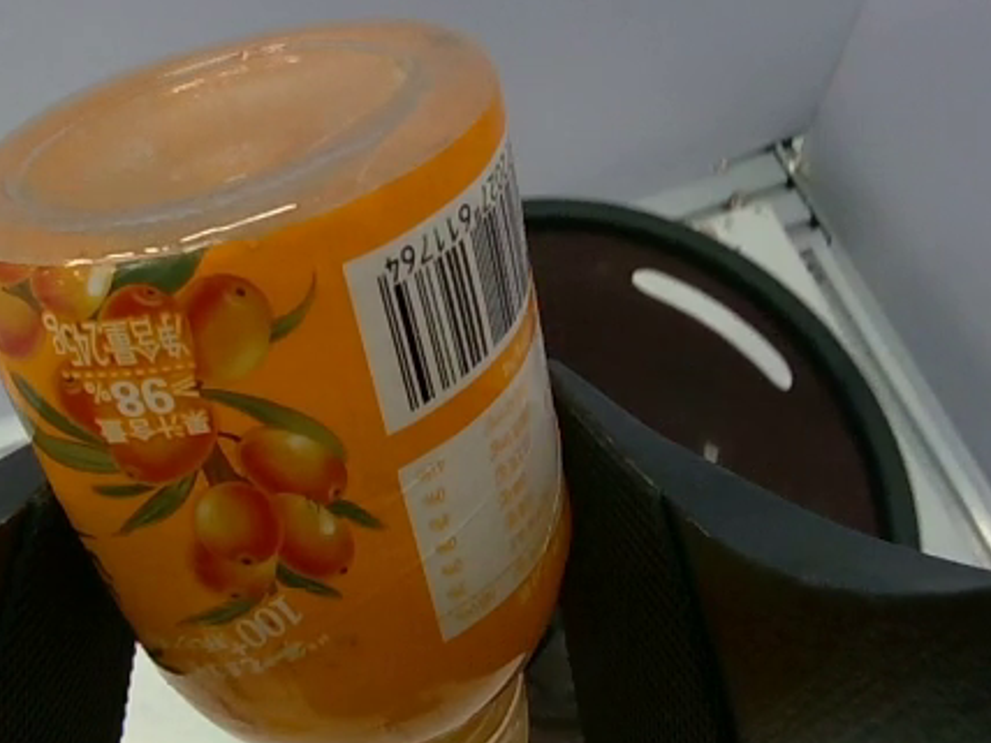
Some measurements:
Question: Which way should I slide the picture under the crop box to centre the bin seen at (688, 383), left or right?
Answer: left

Question: Sorting detections by x descending, would the orange-filled bottle seen at (274, 357) come after or before an object sitting exactly at the image centre?
Answer: after

